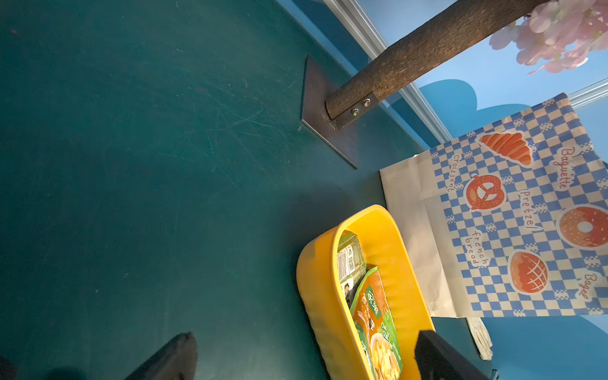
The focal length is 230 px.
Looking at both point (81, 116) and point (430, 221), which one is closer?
point (81, 116)

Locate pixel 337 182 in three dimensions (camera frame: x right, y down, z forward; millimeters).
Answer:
(49, -9, 336)

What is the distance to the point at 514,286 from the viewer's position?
29.4cm

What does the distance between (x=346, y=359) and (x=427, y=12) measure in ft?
1.80

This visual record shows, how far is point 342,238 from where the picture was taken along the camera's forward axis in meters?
0.27

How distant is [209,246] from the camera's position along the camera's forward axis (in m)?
0.18

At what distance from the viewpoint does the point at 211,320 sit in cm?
16.8

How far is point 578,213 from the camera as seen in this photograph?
0.27 m

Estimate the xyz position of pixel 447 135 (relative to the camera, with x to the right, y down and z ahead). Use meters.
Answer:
(0.476, -0.168, 0.757)

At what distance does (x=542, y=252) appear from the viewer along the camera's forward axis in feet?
0.92

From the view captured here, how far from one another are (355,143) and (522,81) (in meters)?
0.58

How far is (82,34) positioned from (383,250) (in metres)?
0.35

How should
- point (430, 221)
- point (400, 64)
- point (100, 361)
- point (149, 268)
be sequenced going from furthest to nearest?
point (430, 221) > point (400, 64) > point (149, 268) > point (100, 361)

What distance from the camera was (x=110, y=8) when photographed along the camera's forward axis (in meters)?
0.19

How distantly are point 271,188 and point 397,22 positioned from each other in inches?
16.66

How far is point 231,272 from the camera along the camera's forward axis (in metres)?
0.19

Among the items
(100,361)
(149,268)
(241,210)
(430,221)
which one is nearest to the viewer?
(100,361)

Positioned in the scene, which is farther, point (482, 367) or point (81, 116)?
point (482, 367)

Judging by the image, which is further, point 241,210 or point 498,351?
point 498,351

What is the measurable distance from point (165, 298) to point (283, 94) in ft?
0.81

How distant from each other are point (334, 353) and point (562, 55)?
1.188 ft

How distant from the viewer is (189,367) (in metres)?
0.08

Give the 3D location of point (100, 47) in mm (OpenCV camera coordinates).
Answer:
(-147, -97, 174)
